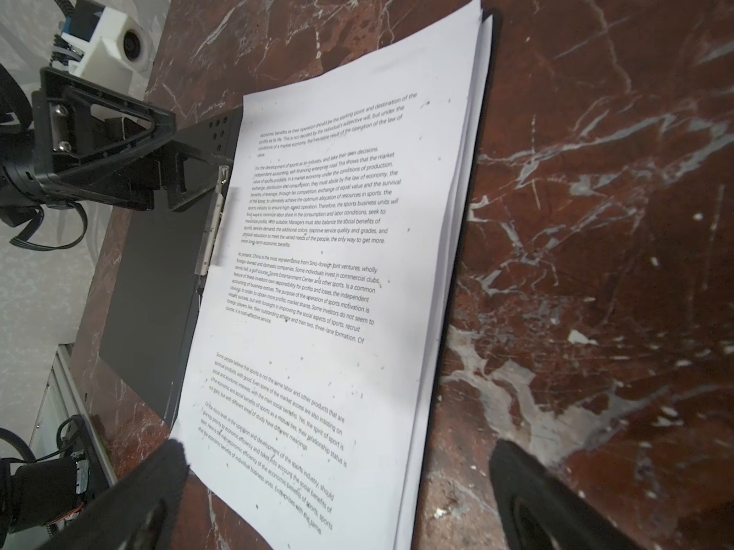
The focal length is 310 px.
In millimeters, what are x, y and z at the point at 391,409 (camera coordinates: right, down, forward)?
(11, 64, 160)

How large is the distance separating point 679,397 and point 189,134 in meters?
0.461

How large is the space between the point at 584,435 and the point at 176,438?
303 mm

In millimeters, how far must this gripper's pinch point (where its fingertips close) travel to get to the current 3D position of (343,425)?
87

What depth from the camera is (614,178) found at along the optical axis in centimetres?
13.8

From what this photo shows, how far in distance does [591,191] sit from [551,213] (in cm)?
1.6

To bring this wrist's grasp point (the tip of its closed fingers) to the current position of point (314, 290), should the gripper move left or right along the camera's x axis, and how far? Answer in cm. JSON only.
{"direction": "left", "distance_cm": 2.6}

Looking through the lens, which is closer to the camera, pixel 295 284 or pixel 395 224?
pixel 395 224

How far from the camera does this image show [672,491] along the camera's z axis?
0.114 meters

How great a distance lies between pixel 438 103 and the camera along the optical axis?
0.586 ft

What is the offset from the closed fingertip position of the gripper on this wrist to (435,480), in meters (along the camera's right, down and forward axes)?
(0.043, 0.040, 0.058)

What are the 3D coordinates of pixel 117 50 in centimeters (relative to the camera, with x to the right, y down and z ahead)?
(-19.6, -16.5, 22.4)

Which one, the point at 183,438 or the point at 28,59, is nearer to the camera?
the point at 183,438

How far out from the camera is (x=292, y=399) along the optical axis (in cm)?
20.1

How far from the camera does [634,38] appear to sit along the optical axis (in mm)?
144

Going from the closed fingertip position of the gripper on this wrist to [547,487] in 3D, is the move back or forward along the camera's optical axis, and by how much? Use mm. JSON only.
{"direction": "back", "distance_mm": 17}

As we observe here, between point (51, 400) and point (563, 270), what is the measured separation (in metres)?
0.783

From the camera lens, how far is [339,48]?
9.58 inches

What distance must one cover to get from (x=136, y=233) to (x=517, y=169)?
0.471m

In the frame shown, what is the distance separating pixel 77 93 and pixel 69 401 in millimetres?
502

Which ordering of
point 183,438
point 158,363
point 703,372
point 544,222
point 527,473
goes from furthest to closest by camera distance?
point 158,363 > point 183,438 > point 544,222 > point 703,372 > point 527,473

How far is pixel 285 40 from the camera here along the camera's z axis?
289 mm

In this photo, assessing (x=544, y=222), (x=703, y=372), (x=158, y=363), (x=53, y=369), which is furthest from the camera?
(x=53, y=369)

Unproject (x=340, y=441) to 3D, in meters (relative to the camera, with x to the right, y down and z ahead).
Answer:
(-0.016, 0.088, 0.175)

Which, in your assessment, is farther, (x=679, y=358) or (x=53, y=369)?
(x=53, y=369)

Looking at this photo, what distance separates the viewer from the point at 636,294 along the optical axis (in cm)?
12.8

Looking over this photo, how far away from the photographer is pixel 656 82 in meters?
0.137
